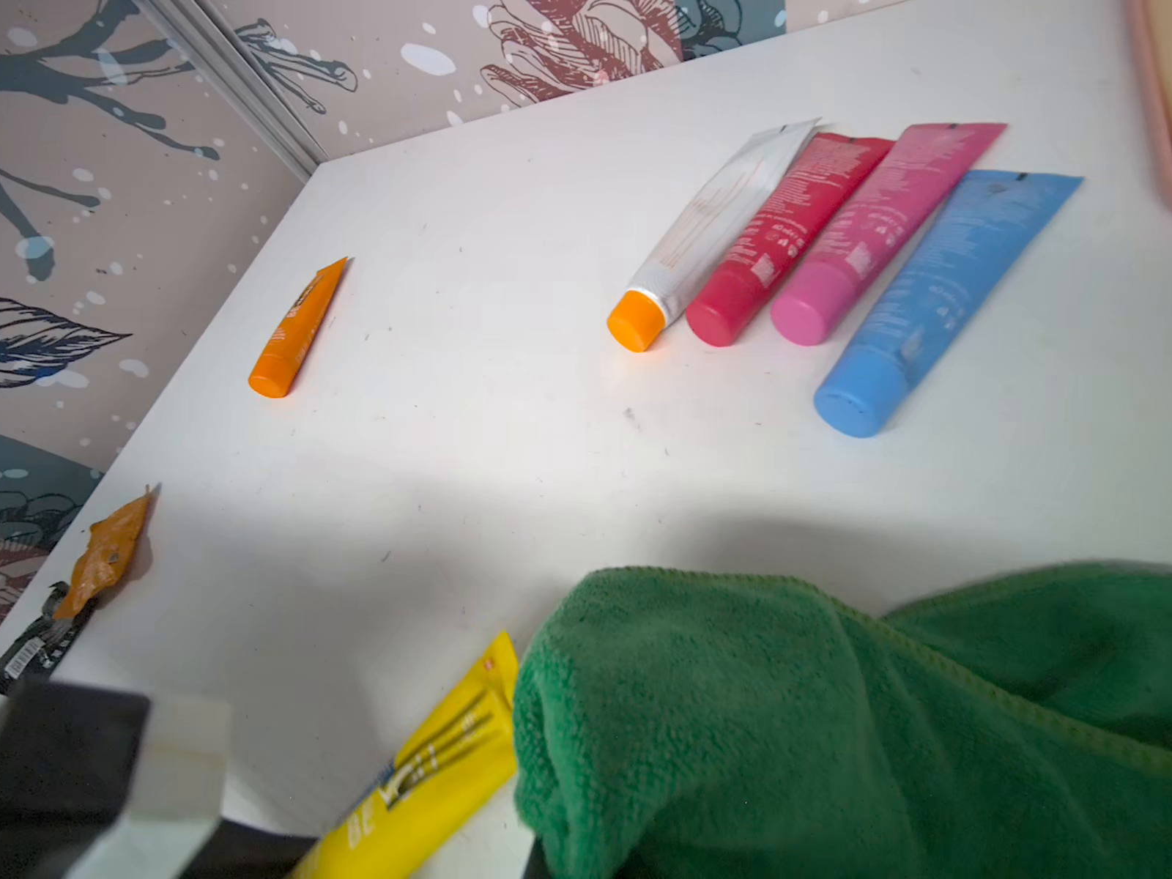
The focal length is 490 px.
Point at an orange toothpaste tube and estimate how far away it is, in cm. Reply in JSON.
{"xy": [291, 340], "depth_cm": 41.1}
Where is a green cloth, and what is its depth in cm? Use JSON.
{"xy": [1028, 727], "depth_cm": 12.4}
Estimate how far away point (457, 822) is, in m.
0.173
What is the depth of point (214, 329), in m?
0.539
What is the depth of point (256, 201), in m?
0.646
